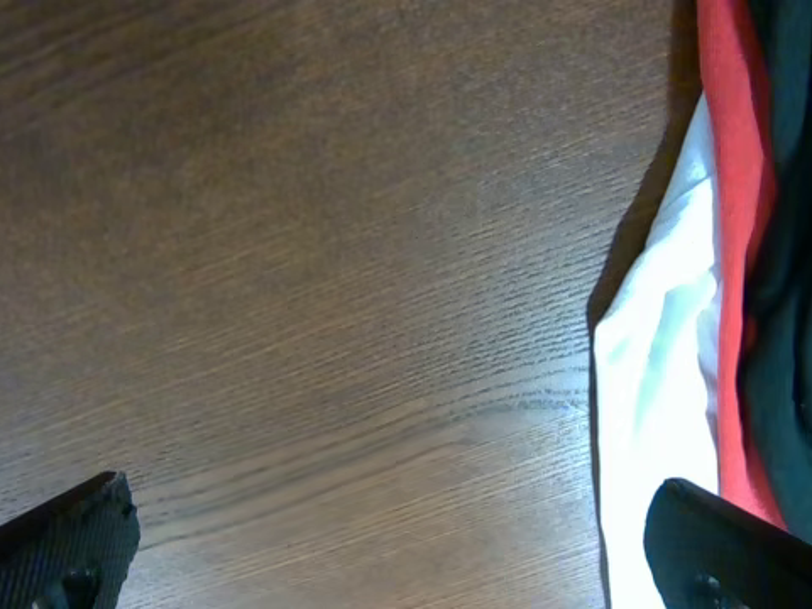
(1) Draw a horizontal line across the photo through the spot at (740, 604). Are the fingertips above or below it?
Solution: In the photo, the fingertips are above the spot at (740, 604).
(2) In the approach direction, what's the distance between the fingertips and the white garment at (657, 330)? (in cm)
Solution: About 12 cm, forward only.
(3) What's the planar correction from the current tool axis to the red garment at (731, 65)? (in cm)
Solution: To line the gripper up with the red garment at (731, 65) in its own frame, it should move 11 cm to the right and 7 cm up.
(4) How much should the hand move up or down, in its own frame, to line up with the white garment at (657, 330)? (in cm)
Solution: The gripper's vertical error to the white garment at (657, 330), expressed in its own frame, is 3 cm down.
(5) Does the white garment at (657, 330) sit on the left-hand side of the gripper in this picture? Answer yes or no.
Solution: No
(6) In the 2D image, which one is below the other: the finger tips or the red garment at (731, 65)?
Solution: In the 2D image, the finger tips are below the red garment at (731, 65).
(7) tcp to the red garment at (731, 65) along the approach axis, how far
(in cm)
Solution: About 12 cm.
